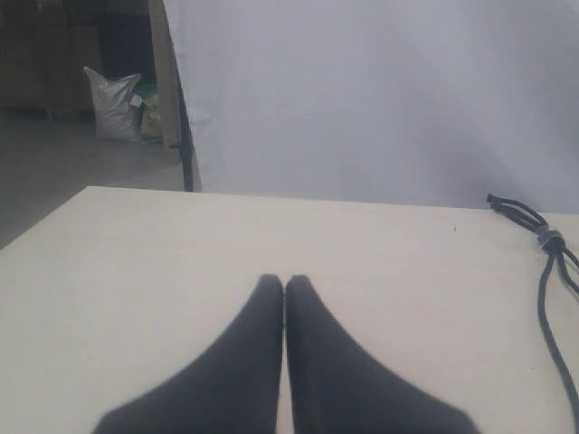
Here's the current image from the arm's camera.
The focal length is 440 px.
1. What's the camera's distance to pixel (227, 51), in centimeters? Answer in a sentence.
In this image, the depth of pixel (227, 51) is roughly 77.1 centimeters.
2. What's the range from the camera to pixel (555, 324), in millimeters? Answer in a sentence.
The distance from the camera to pixel (555, 324) is 440 millimeters.
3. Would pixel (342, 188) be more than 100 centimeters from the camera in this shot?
No.
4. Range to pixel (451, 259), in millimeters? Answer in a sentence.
The camera sees pixel (451, 259) at a depth of 550 millimeters.
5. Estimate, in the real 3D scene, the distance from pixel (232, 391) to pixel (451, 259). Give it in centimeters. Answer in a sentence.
The distance of pixel (232, 391) from pixel (451, 259) is about 53.3 centimeters.
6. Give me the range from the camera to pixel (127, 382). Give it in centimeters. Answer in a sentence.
Pixel (127, 382) sits 35.5 centimeters from the camera.
